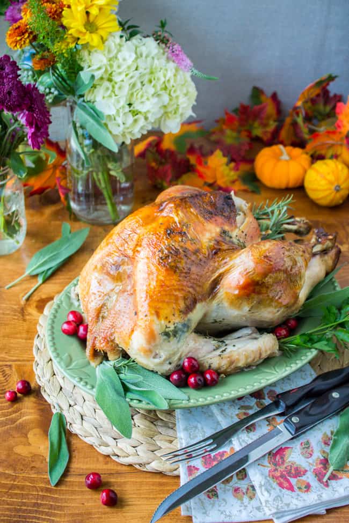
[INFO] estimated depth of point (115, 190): 137.7 cm
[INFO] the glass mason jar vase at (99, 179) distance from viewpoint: 133.5 cm
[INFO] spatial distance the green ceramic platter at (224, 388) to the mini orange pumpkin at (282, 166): 60.7 cm
